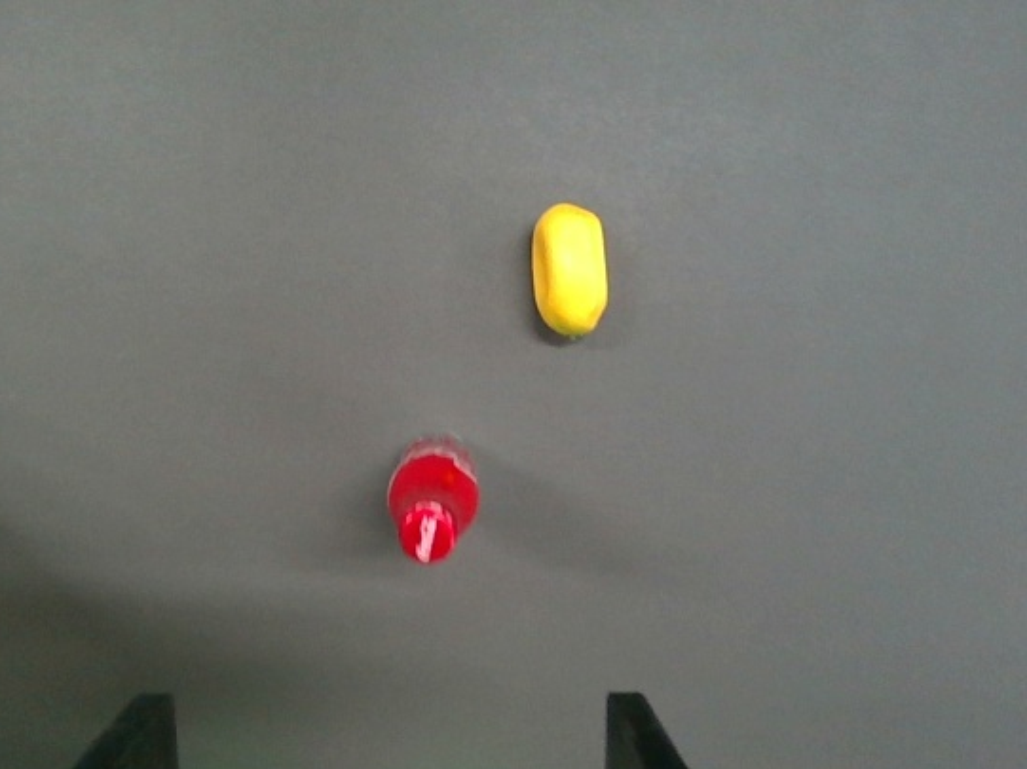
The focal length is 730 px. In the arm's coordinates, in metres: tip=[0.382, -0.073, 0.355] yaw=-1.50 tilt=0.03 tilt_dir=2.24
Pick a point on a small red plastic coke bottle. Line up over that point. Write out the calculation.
Small red plastic coke bottle: pixel (433, 485)
Where the gripper would land: (418, 514)
Error right in the image ≈ 0.006 m
Error up in the image ≈ 0.007 m
Image right, in the arm's axes = (cos(yaw), sin(yaw)) = (cos(-1.50), sin(-1.50)) = (0.071, -0.997)
Image up, in the arm's axes = (-sin(yaw), cos(yaw)) = (0.997, 0.071)
Move = error right × image right + error up × image up = 0.006 × (0.071, -0.997) + 0.007 × (0.997, 0.071) = (0.007, -0.005) m
Target = tip + move = (0.382, -0.073) + (0.007, -0.005) = (0.389, -0.078) m
Distance to move = √(0.007² + (-0.005)²) = 0.009 m
Lined up already (within 0.02 m)? 0.009 < 0.02, so yes
